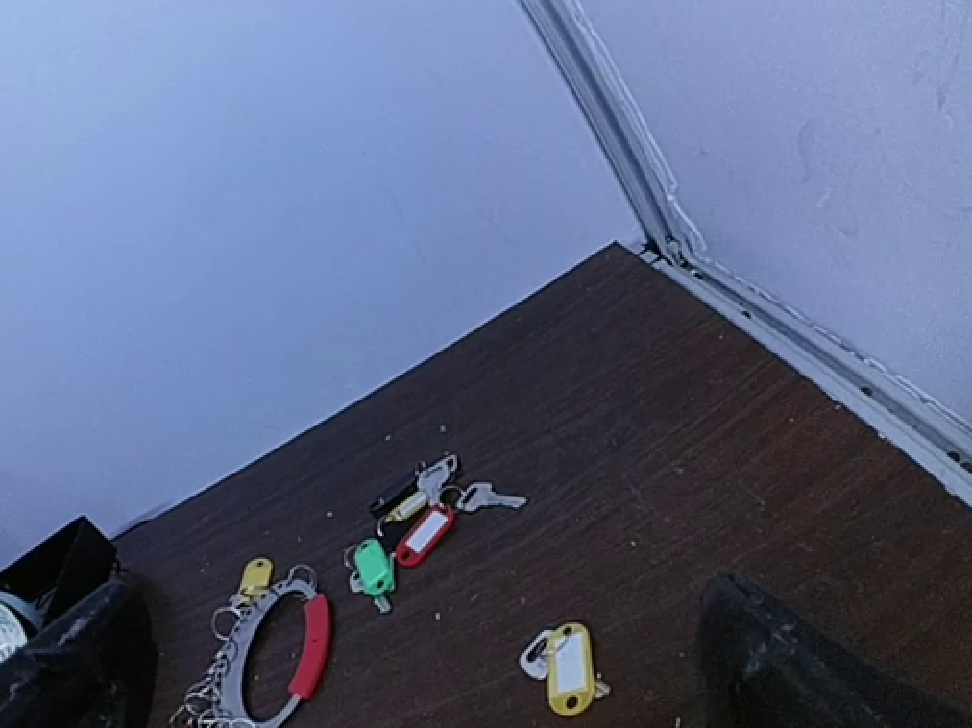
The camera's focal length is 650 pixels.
Comparing the red clip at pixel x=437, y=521 with the yellow-tagged key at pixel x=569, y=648, which one lies closer to the fingertips of the gripper?
=> The yellow-tagged key
Is the yellow-tagged key sitting left or right of the green tag in the photo?
=> Right
If the robot picked up the green tag and carried it to the yellow-tagged key, would that object end up farther from the camera or closer to it than where it started?
=> Closer
